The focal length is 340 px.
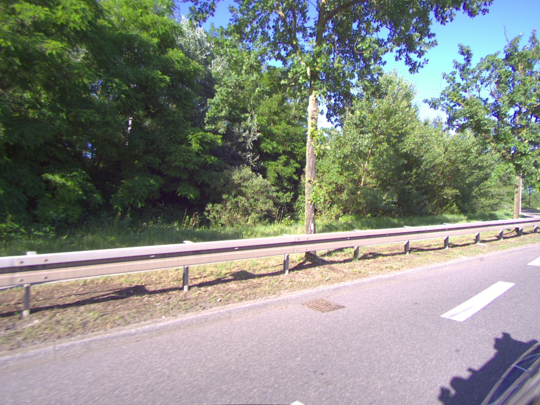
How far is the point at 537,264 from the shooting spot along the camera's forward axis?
8.38 metres

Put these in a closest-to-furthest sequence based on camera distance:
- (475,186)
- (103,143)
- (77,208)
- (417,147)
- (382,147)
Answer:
(77,208)
(103,143)
(417,147)
(382,147)
(475,186)

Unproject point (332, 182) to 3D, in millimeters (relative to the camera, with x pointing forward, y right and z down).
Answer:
(18931, 3496, -1110)

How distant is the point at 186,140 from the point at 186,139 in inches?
2.3

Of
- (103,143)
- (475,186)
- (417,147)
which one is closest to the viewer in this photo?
(103,143)

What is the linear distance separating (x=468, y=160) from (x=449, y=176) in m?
1.78

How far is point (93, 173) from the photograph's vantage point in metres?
14.1

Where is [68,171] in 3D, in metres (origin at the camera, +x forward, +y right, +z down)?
(11.71, -7.28, -1.09)

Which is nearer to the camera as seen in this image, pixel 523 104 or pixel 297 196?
pixel 523 104

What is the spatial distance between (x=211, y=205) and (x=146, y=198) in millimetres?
4330

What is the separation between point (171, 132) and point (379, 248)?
8919 millimetres

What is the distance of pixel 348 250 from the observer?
8.76 metres

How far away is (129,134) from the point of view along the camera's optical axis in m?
12.1

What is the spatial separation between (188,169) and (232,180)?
9.09ft

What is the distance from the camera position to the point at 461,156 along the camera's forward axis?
21881 millimetres

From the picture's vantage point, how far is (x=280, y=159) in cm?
1727

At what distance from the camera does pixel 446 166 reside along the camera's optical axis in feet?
69.1

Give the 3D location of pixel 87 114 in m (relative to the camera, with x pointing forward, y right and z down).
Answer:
(9.40, -5.29, -2.45)

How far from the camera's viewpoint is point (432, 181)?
22058 mm

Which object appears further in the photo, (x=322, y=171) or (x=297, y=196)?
(x=297, y=196)

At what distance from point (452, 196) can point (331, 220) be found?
13.2 m

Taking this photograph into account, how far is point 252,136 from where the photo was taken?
15976 mm

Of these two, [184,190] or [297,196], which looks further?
[297,196]
